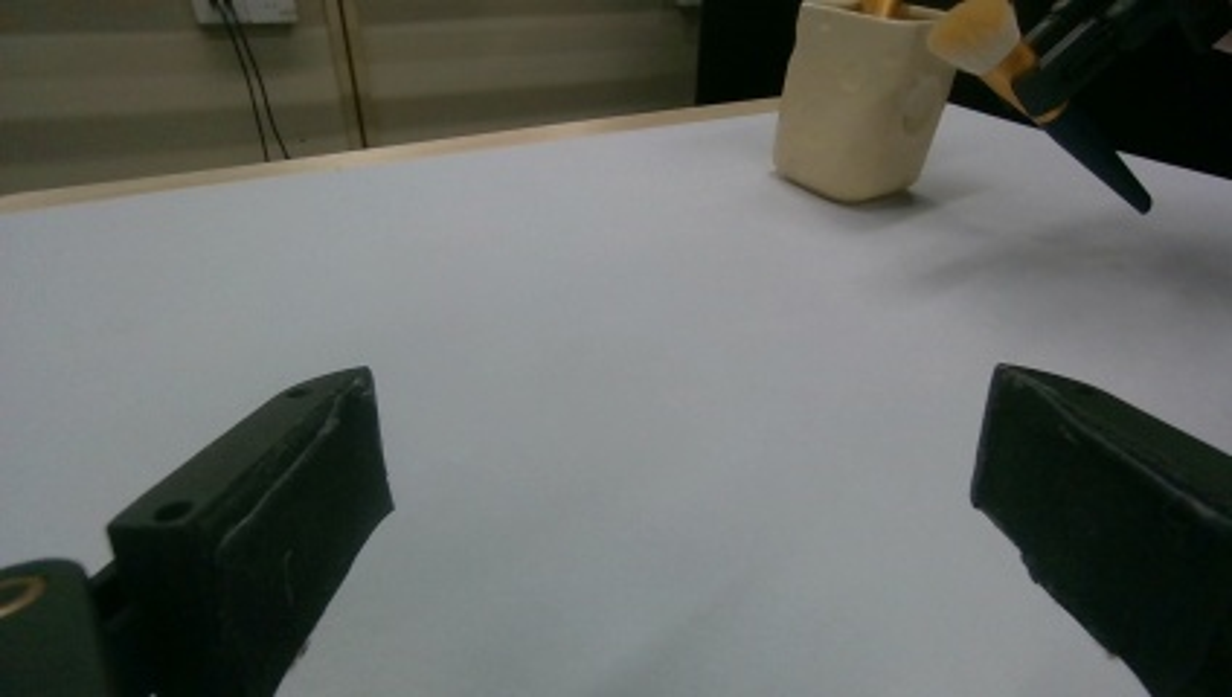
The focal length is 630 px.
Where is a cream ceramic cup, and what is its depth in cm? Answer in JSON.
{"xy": [867, 88], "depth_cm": 36.4}
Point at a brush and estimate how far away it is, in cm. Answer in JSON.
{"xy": [977, 45], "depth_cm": 28.6}
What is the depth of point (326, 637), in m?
0.158
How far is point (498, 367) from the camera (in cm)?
25.0
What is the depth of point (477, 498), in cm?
19.7
